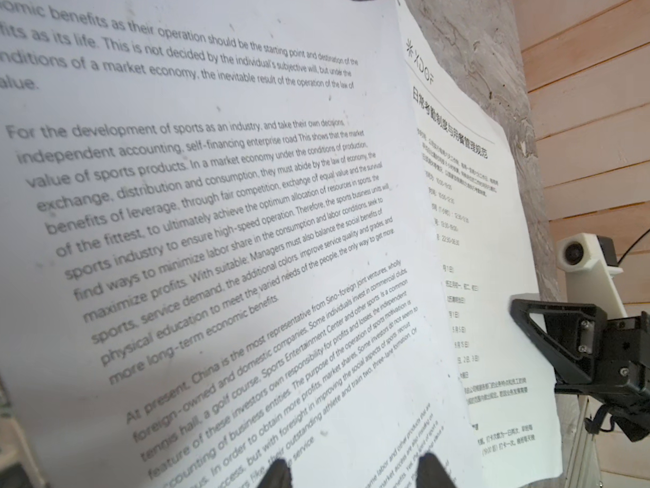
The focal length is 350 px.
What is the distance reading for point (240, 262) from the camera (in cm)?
12.6

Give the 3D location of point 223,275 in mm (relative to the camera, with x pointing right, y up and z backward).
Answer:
(-33, -10, -121)

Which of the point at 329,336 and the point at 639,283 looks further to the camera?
the point at 639,283

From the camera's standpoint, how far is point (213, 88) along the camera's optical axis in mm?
130

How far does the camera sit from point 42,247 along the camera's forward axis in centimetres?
9.0

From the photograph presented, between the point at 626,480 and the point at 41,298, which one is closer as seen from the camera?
the point at 41,298

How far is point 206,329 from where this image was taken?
114mm

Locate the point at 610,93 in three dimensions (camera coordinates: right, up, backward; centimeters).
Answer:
(38.9, 19.1, -46.6)

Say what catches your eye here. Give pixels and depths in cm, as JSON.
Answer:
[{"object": "logo header", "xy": [421, 63], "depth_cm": 25.1}]

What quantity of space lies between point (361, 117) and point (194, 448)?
0.509 ft

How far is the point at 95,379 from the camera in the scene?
9.2 centimetres

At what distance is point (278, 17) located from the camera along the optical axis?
0.510 ft

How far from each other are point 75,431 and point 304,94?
136mm

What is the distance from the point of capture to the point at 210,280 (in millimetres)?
118

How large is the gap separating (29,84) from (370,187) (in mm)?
130

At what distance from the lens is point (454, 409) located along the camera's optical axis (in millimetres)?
216

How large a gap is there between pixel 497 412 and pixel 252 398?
213 mm

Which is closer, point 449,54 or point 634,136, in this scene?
point 449,54
